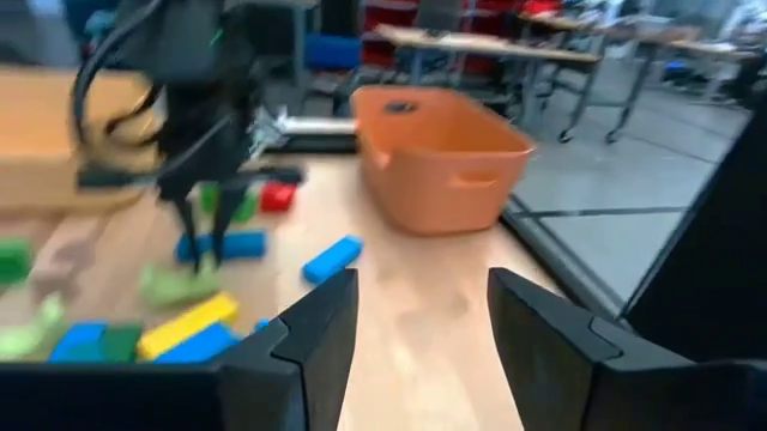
how far ahead of the gripper tips is the green block near (14,247) along its axis
Answer in centimetres.
Answer: 22.3
is the gripper right of the green block near (14,247)
Answer: Yes.
